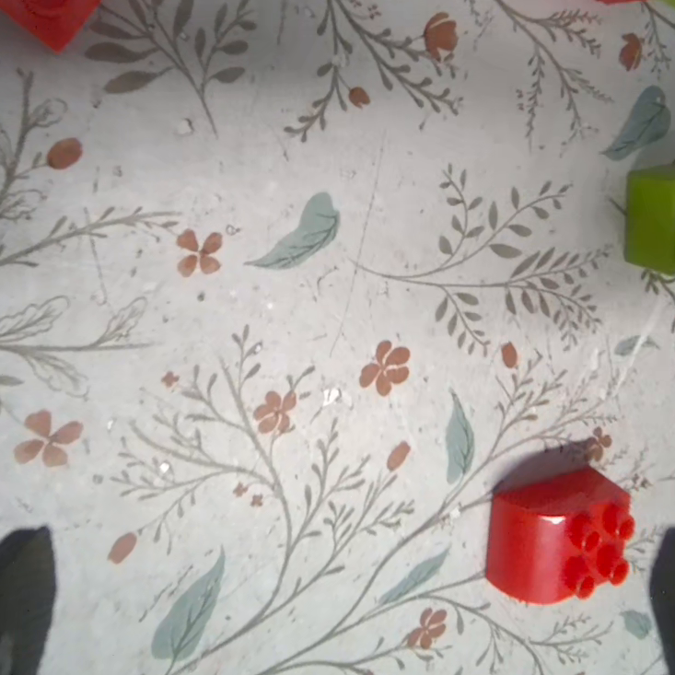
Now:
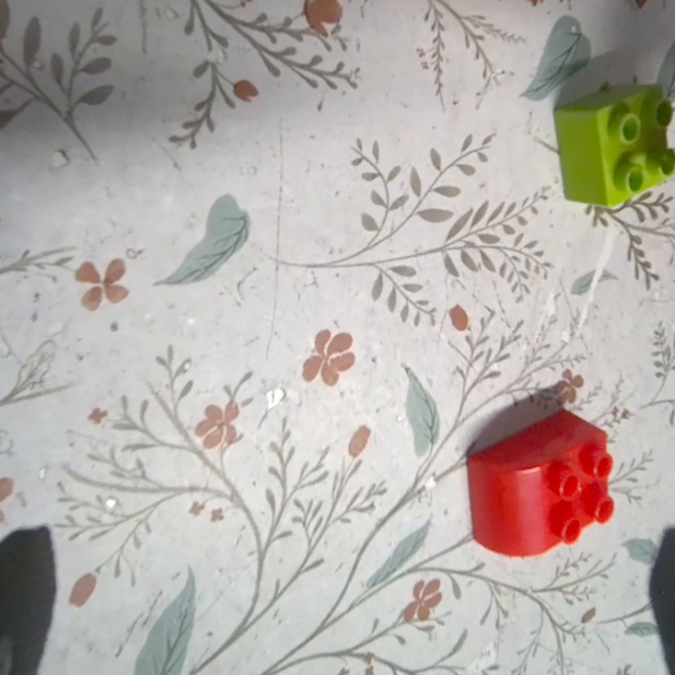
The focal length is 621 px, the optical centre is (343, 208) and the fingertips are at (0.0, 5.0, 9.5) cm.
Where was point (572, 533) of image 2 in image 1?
[585, 589]
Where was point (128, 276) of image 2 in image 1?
[223, 251]
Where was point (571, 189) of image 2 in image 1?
[632, 252]
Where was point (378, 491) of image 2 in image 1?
[406, 509]
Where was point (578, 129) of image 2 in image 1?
[650, 195]
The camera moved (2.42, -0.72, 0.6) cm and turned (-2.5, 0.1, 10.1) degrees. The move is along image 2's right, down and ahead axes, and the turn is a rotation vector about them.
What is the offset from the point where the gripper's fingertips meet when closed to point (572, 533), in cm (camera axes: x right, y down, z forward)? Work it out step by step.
In image 1: (585, 589)
Lens distortion: small
With the camera's turn undone = (585, 589) rotated by (2.5, -0.1, -10.1) degrees = (637, 506)
Shift in x = 637 - 572 = 65 px
Pixels from centre = 637 - 343 = 294 px
Depth = (focal length · move right - pixels from centre · move ahead) / shift = (621 · 2.42 - 294 · 0.6) / 65 = (1502.82 - 176.4) / 65 = 1326.42 / 65 = 20.4 cm
Right of the camera ≈ 7.5 cm
Down from the camera ≈ 10.0 cm
From the fingertips = (right, down, depth) - fingertips = (7.5, 10.0, 20.4) - (0.0, 5.0, 9.5) = (7.5, 5.0, 10.9) cm
Between the fingers? no
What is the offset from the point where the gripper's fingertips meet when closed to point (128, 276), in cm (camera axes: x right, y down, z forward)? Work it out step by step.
In image 1: (223, 251)
Lens distortion: small
With the camera's turn undone = (223, 251) rotated by (2.5, -0.1, -10.1) degrees = (229, 244)
Shift in x = 229 - 128 = 101 px
Pixels from centre = 229 - 343 = -114 px
Depth = (focal length · move right - pixels from centre · move ahead) / shift = (621 · 2.42 - (-114) · 0.6) / 101 = (1502.82 - (-68.4)) / 101 = 1571.22 / 101 = 15.6 cm
Right of the camera = (x - centre x) · depth / focal length = (128 - 343) · 15.6 / 621 = -5.4 cm
Down from the camera = (y - centre y) · depth / focal length = (276 - 208) · 15.6 / 621 = 1.7 cm
From the fingertips = (right, down, depth) - fingertips = (-5.4, 1.7, 15.6) - (0.0, 5.0, 9.5) = (-5.4, -3.3, 6.1) cm
Between the fingers? no
